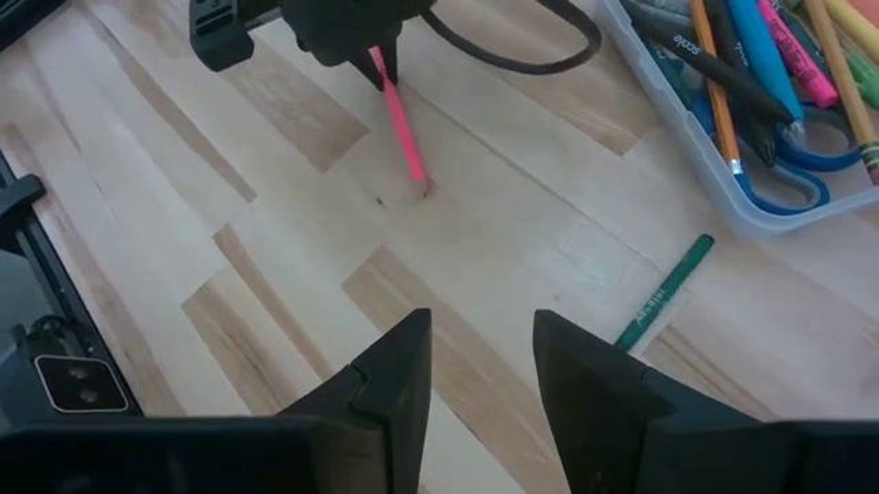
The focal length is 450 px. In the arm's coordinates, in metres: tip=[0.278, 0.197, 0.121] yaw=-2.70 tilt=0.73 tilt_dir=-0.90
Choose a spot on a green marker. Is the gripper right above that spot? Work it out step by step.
Green marker: pixel (664, 294)
Going straight down, the gripper lands at: (512, 371)
Error right in the picture ≈ 0.082 m
Error up in the picture ≈ 0.038 m
Picture right, in the arm's axes = (cos(yaw), sin(yaw)) = (cos(-2.70), sin(-2.70)) = (-0.904, -0.427)
Picture up, in the arm's axes = (-sin(yaw), cos(yaw)) = (0.427, -0.904)
Move = error right × picture right + error up × picture up = 0.082 × (-0.904, -0.427) + 0.038 × (0.427, -0.904) = (-0.058, -0.069) m
Goal = tip + move = (0.278, 0.197) + (-0.058, -0.069) = (0.220, 0.128) m
Length of the move = √((-0.058)² + (-0.069)²) = 0.090 m
Lined up (within 0.02 m)? 0.090 ≥ 0.02, so no
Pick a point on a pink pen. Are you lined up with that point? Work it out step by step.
Pink pen: pixel (801, 63)
Going straight down, the gripper lands at: (512, 371)
Error right in the picture ≈ 0.166 m
Error up in the picture ≈ 0.158 m
Picture right, in the arm's axes = (cos(yaw), sin(yaw)) = (cos(-2.70), sin(-2.70)) = (-0.904, -0.427)
Picture up, in the arm's axes = (-sin(yaw), cos(yaw)) = (0.427, -0.904)
Move = error right × picture right + error up × picture up = 0.166 × (-0.904, -0.427) + 0.158 × (0.427, -0.904) = (-0.083, -0.214) m
Goal = tip + move = (0.278, 0.197) + (-0.083, -0.214) = (0.195, -0.017) m
Length of the move = √((-0.083)² + (-0.214)²) = 0.230 m
Lined up (within 0.02 m)? 0.230 ≥ 0.02, so no
